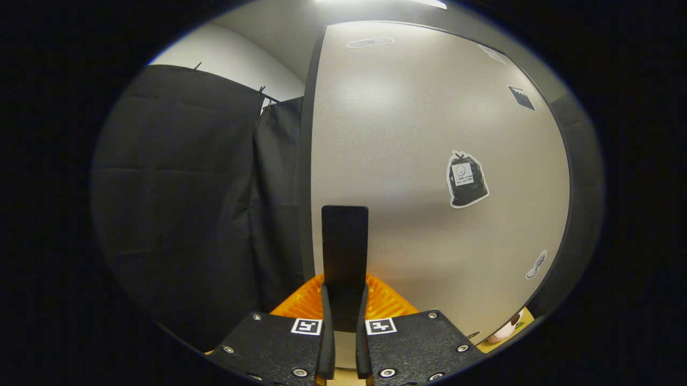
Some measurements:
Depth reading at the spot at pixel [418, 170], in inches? 5
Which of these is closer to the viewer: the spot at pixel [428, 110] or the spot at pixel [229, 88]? spot at pixel [428, 110]
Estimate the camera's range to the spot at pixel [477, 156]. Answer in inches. 5
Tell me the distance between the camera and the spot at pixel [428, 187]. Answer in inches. 5
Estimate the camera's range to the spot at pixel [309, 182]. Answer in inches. 6
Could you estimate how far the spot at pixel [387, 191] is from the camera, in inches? 5
